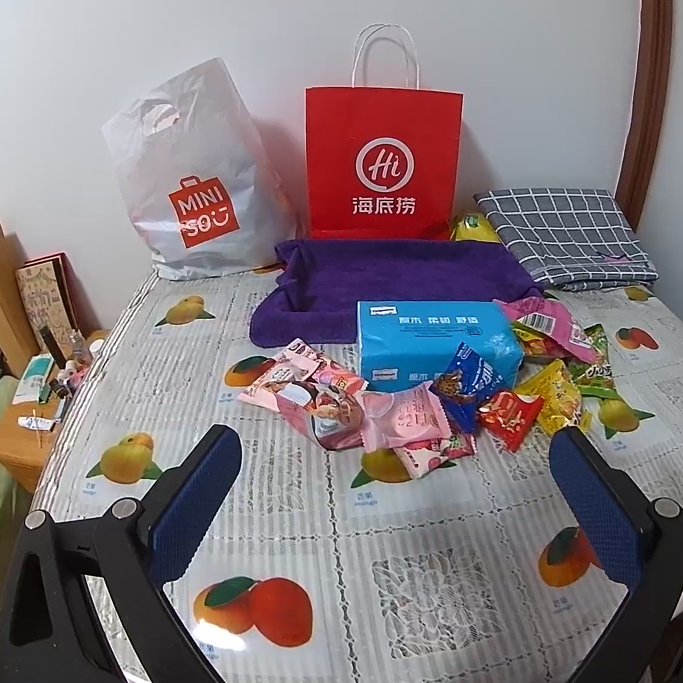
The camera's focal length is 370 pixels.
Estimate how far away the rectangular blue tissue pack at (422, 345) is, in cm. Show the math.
Real size: about 15.0 cm
Opposite edges: (359, 347), (519, 343)
Size in the image = sqrt((519 - 359)^2 + (347 - 343)^2) = 160 px
Distance = focal length * real size / size in the image = 370 * 15.0 / 160 = 34.7 cm
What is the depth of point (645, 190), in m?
0.668
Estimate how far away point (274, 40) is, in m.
0.446
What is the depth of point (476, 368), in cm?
30.8
